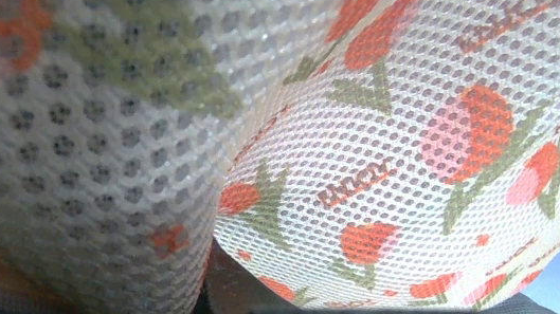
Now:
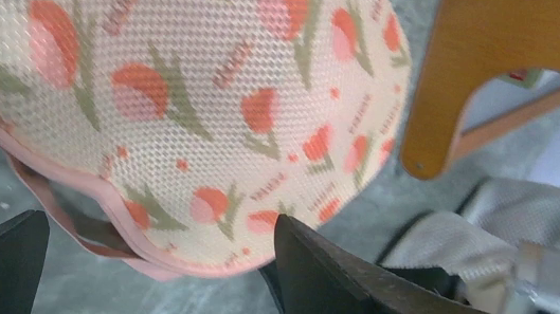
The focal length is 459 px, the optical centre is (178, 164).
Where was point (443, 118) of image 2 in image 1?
hidden
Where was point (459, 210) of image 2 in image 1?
hidden
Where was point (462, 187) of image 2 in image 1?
hidden
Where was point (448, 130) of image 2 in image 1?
hidden
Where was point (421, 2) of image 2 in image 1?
hidden
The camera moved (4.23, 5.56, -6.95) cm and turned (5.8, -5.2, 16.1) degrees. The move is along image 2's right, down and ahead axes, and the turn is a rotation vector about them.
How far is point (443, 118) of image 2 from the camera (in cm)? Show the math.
Match in image 1: hidden, so can't triangulate
Depth ≈ 36.1 cm
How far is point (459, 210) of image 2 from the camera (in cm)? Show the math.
Match in image 1: hidden, so can't triangulate
Depth ≈ 55.3 cm
